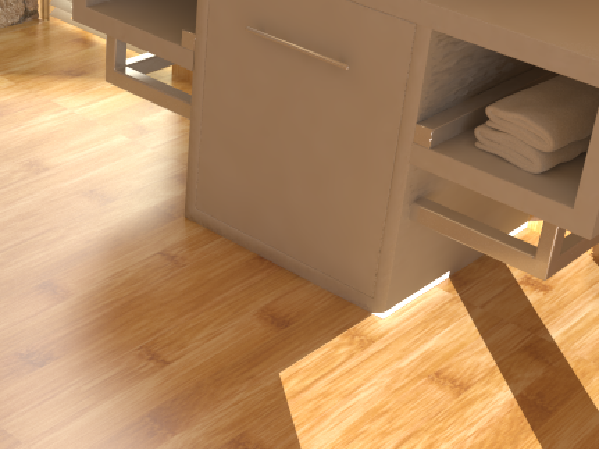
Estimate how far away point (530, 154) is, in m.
1.975
